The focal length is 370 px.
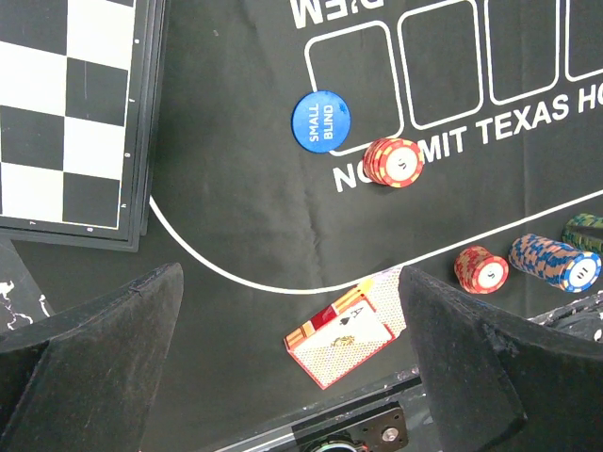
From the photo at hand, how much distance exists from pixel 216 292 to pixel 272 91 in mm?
180

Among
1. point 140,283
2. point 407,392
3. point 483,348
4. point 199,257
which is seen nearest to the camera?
point 483,348

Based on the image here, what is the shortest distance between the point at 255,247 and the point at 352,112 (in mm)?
142

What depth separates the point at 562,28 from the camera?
322 mm

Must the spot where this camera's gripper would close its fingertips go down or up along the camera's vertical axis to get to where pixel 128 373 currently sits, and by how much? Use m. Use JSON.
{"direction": "down", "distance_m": 0.022}

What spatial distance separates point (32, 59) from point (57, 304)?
0.192m

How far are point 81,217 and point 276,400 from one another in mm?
268

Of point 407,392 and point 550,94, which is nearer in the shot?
point 550,94

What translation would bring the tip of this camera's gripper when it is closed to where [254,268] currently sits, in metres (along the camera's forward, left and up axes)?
(0.186, 0.034, -0.018)

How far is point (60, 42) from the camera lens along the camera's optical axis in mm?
218

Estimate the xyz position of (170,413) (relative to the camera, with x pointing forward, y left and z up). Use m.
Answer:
(0.368, 0.125, -0.186)

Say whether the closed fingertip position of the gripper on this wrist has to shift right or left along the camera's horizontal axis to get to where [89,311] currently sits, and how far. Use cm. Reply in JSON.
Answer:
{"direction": "left", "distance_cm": 5.2}

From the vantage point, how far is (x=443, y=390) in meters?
0.109

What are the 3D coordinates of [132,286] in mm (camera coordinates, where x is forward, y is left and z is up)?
(115, 51, -18)

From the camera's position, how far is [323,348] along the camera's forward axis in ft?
1.165

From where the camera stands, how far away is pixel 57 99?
227 mm

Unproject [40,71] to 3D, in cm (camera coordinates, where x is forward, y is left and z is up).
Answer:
(22.1, 15.4, 9.6)

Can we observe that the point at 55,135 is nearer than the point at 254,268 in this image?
Yes

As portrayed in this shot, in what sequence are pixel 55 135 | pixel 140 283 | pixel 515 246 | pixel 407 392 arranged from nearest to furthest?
1. pixel 140 283
2. pixel 55 135
3. pixel 515 246
4. pixel 407 392

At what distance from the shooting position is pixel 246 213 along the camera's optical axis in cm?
31.6

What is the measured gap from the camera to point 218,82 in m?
0.278

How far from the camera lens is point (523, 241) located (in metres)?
0.380

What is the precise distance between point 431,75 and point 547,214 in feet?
0.673

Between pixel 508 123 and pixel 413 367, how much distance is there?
28.0 cm

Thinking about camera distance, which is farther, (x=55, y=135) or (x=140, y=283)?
(x=55, y=135)

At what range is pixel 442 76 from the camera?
1.029 feet

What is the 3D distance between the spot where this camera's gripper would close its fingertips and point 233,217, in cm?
17.6
